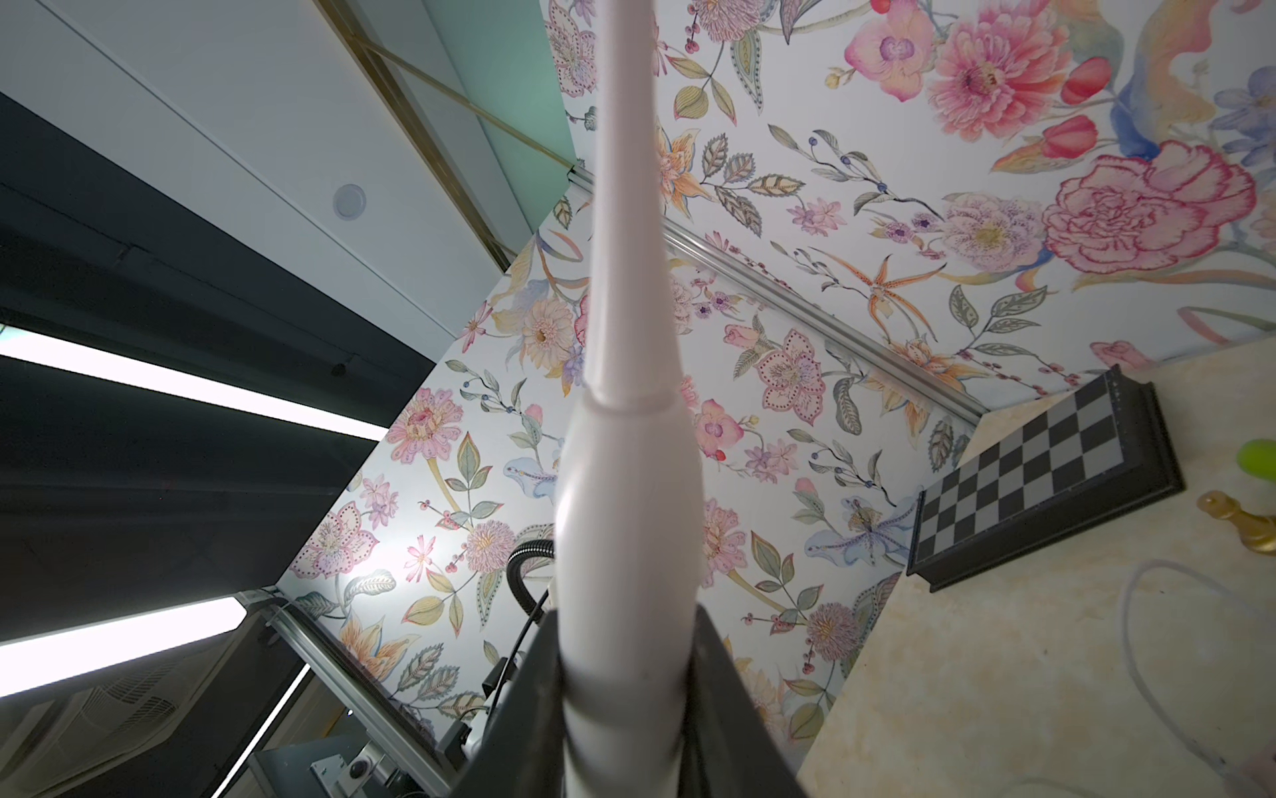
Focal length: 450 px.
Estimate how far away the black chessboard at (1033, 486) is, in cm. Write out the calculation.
True size ≈ 14.2 cm
Edge pixels: (1011, 433), (1055, 539)
Apparent size = √((1055 - 1011)² + (539 - 433)²) = 115 px
Depth = focal length · true size / apparent size = 450 · 14.2 / 115 = 55.6 cm
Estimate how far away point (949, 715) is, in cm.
49.4
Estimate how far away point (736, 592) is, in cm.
81.8
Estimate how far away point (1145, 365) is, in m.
0.537
